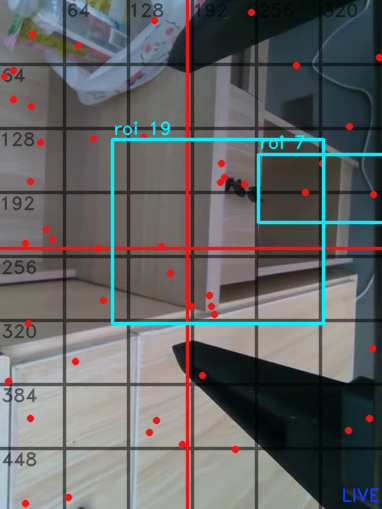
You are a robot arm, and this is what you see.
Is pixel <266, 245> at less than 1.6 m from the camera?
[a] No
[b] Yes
[b]

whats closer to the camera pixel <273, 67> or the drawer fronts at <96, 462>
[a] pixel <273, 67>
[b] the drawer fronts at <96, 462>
[b]

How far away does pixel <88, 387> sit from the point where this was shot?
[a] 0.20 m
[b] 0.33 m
[b]

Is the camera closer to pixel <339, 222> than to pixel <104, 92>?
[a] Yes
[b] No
[b]

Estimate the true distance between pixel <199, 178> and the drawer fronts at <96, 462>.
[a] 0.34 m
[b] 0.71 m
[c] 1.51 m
[a]

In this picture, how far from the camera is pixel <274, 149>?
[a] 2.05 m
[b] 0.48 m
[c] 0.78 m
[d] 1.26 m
[c]

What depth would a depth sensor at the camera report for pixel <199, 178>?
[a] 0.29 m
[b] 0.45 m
[b]

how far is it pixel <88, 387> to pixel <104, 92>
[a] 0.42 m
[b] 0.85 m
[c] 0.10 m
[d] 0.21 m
[a]

